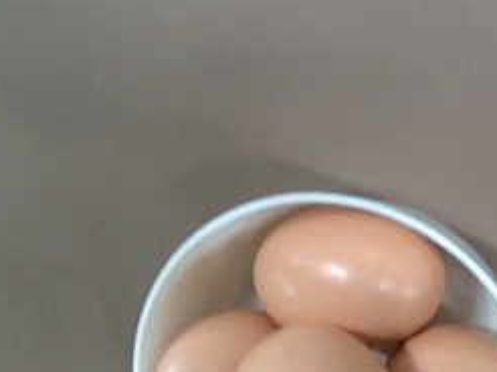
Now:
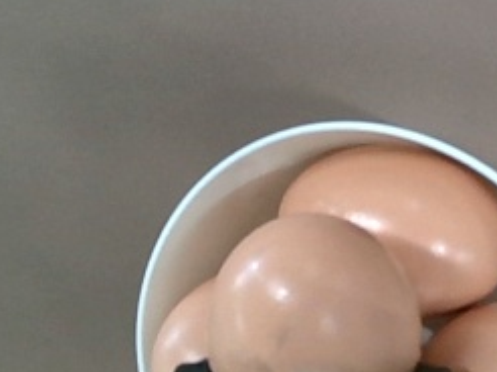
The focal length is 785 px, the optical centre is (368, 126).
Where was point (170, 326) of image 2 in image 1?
[166, 366]
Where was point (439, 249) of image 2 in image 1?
[390, 289]
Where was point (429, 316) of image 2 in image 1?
[388, 343]
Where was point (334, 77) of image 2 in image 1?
[289, 142]
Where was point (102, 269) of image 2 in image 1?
[86, 321]
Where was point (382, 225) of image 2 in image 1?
[342, 272]
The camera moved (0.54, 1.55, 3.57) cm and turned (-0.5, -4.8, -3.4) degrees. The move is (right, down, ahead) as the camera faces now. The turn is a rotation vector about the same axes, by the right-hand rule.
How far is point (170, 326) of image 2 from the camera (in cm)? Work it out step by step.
Match in image 1: (166, 366)
Lens distortion: small
Without the rotation = (166, 366) rotated by (0.5, 4.8, 3.4) degrees = (222, 344)
Shift in x = 222 - 170 = 52 px
Pixels from centre = 222 - 368 = -146 px
Depth = (focal length * move right - pixels from centre * move ahead) / shift = (785 * 0.54 - (-146) * 3.57) / 52 = (423.9 - (-521.22)) / 52 = 945.12 / 52 = 18.2 cm
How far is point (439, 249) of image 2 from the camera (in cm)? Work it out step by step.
Match in image 1: (390, 289)
Lens distortion: small
Without the rotation = (390, 289) rotated by (0.5, 4.8, 3.4) degrees = (446, 286)
Shift in y = 286 - 249 = 37 px
Pixels from centre = 286 - 126 = 160 px
Depth = (focal length * move down - pixels from centre * move ahead) / shift = (785 * 1.55 - 160 * 3.57) / 37 = (1216.75 - 571.2) / 37 = 645.55 / 37 = 17.4 cm
